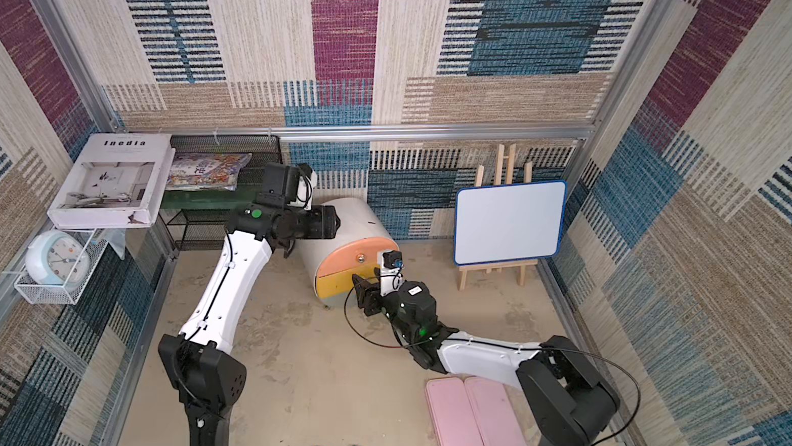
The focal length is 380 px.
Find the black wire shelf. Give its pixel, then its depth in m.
(183, 228), 1.168 m
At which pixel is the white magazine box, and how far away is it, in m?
(124, 176), 0.775 m
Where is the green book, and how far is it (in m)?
(257, 198), 0.649 m
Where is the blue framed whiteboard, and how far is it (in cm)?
(519, 220), 102.4 cm
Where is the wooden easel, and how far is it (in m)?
(510, 149), 0.971 m
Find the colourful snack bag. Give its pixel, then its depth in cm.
(189, 171), 85.7 cm
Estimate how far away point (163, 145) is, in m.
0.847
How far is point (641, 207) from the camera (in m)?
0.838
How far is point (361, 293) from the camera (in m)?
0.804
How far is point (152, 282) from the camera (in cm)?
116.7
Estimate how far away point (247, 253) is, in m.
0.571
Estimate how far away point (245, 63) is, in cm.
83.5
